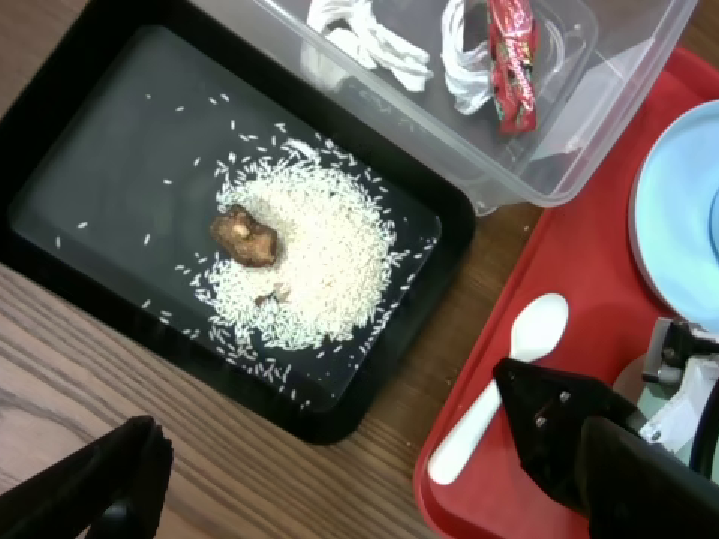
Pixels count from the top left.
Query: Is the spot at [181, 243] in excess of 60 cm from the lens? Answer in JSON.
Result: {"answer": false}
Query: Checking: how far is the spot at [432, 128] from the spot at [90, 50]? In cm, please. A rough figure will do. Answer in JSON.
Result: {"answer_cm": 22}
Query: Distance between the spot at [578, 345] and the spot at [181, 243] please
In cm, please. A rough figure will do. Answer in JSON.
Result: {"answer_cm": 30}
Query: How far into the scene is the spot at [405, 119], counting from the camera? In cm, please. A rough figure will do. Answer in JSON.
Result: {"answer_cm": 25}
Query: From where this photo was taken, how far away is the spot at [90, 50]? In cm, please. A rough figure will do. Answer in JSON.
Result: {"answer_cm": 30}
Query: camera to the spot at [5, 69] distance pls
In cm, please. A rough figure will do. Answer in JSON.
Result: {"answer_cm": 31}
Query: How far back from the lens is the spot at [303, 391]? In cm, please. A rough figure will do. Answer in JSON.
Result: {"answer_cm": 34}
